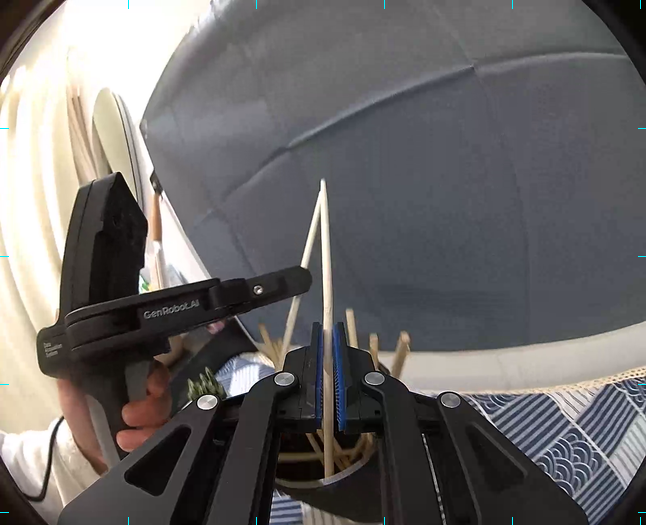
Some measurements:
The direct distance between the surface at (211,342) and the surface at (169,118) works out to 49 centimetres.
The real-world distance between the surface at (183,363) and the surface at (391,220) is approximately 52 centimetres.
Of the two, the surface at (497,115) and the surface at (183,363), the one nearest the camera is the surface at (497,115).
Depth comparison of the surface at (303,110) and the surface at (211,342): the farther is the surface at (211,342).
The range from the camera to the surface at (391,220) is 24 centimetres.
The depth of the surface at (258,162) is 29 centimetres.
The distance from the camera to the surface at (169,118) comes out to 33 centimetres.
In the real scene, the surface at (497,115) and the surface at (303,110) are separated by 19 centimetres, point to point.
